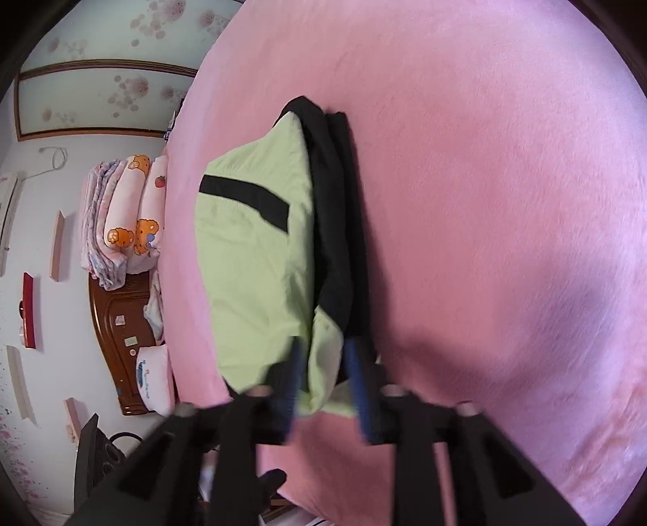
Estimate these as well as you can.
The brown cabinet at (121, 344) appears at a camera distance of 104.6cm.
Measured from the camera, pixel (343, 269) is 17.1cm away.
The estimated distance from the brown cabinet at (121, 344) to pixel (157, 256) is 59.0cm.
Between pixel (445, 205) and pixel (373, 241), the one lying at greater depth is pixel (373, 241).
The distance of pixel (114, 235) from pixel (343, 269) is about 116.4cm.
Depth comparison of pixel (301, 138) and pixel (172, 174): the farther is pixel (172, 174).
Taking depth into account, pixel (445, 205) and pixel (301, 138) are 13.2cm apart.
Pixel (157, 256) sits 109.0cm from the camera.
